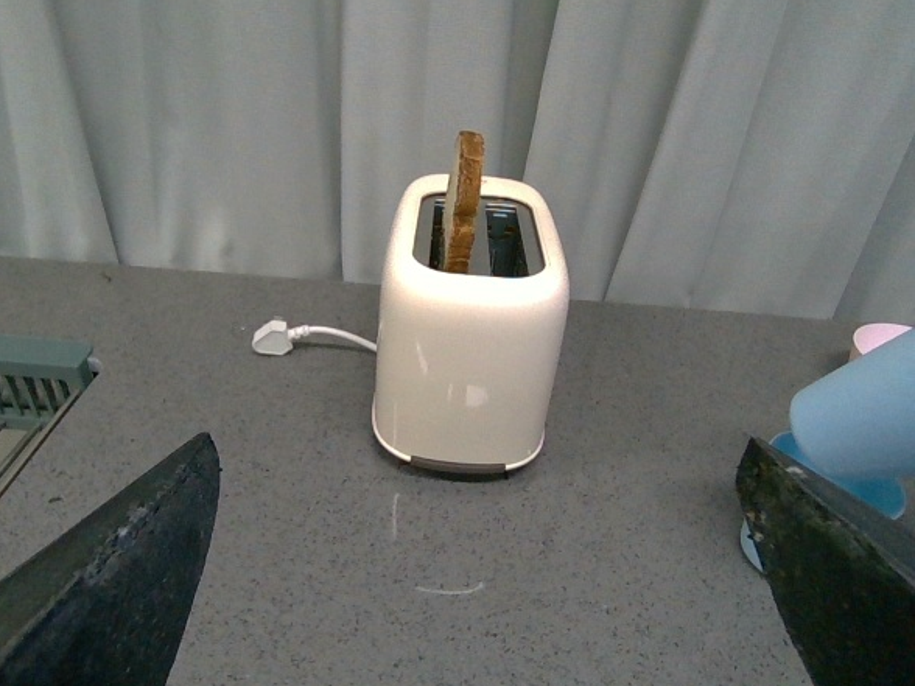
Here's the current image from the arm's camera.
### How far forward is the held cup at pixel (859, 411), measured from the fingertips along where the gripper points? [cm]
19.3 cm.

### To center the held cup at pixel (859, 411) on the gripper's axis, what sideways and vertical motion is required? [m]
0.232 m to the right; 0.133 m down.

